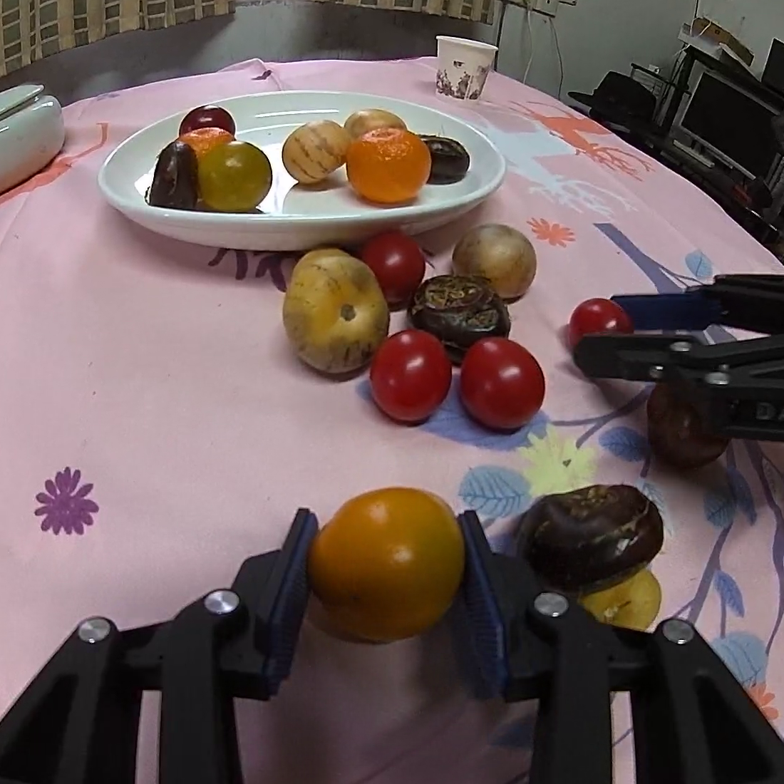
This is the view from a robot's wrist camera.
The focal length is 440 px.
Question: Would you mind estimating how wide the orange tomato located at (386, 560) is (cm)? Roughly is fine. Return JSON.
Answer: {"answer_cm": 4}

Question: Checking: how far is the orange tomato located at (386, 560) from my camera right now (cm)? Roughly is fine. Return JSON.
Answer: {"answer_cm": 9}

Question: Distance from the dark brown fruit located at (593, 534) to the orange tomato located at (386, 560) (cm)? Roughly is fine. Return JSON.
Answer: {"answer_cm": 5}

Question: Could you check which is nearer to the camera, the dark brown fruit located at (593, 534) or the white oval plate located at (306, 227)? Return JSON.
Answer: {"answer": "dark brown fruit"}

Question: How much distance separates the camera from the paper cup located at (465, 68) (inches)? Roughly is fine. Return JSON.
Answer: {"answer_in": 15}

